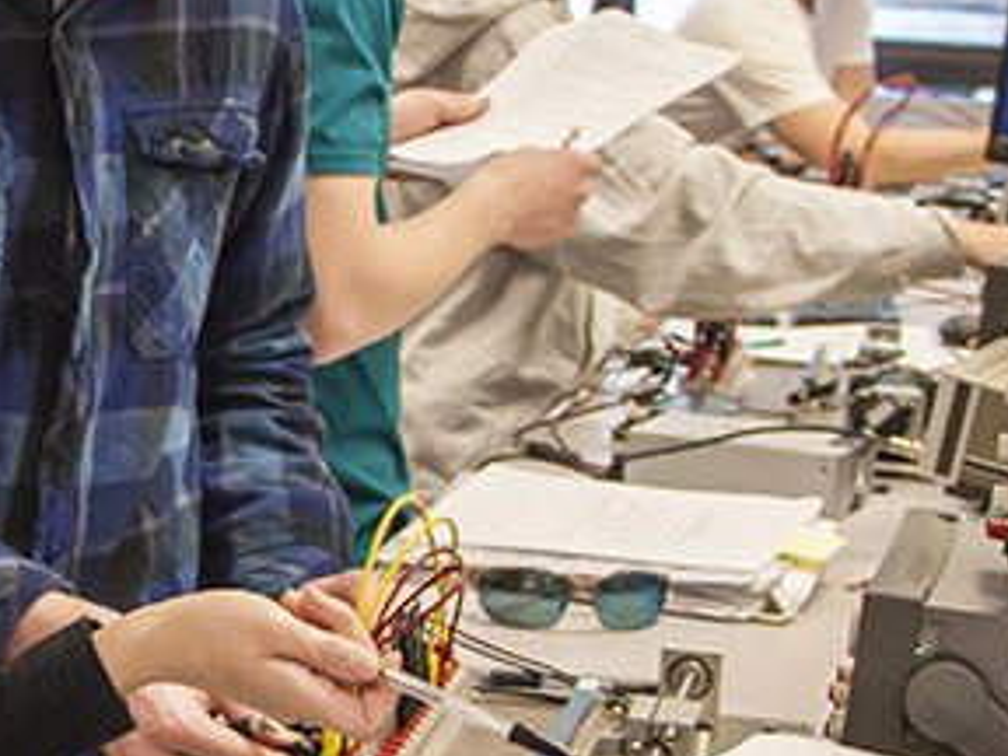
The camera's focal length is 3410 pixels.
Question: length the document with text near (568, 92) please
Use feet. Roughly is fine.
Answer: 1 ft

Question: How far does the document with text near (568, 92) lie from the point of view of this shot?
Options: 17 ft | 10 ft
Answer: 10 ft

